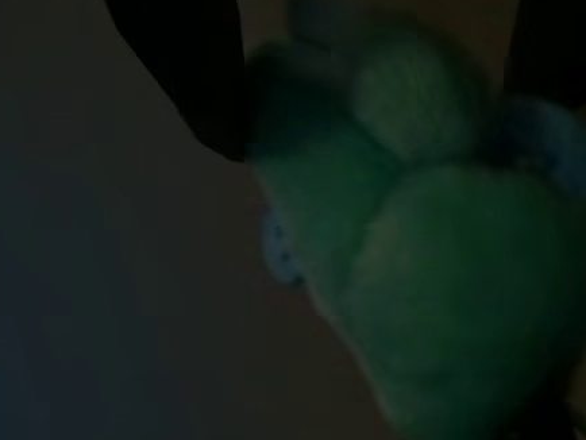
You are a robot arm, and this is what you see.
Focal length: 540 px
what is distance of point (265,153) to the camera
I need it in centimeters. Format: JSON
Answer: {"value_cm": 9.1}
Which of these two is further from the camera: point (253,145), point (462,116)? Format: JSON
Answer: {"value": "point (253,145)"}
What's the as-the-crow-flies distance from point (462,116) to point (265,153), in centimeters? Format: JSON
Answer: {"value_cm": 3.4}
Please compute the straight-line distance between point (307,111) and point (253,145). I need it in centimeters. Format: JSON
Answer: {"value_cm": 1.1}
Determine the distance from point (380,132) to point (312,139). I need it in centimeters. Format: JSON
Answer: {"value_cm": 1.4}
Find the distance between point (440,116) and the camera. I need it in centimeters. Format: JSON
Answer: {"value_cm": 7.1}
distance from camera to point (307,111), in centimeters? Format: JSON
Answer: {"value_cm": 8.9}
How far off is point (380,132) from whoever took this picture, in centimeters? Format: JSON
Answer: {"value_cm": 7.7}
